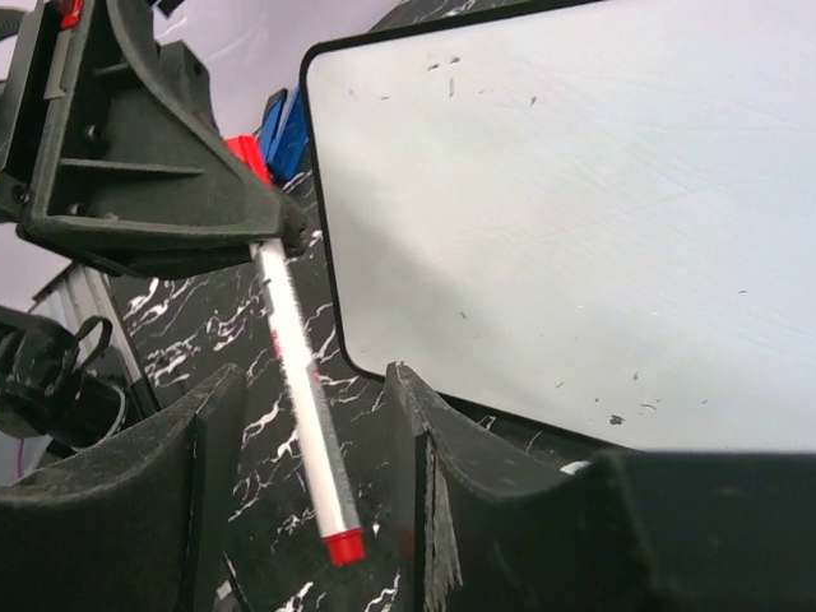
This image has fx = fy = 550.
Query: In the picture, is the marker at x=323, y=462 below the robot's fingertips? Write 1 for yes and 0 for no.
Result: 1.
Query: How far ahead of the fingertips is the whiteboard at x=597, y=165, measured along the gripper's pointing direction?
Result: Around 0.112 m to go.
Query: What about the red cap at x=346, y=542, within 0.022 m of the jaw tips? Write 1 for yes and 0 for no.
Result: 0
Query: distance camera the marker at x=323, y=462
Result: Its depth is about 0.149 m.
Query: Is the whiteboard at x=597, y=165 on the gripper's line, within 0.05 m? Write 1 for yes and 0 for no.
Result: 0
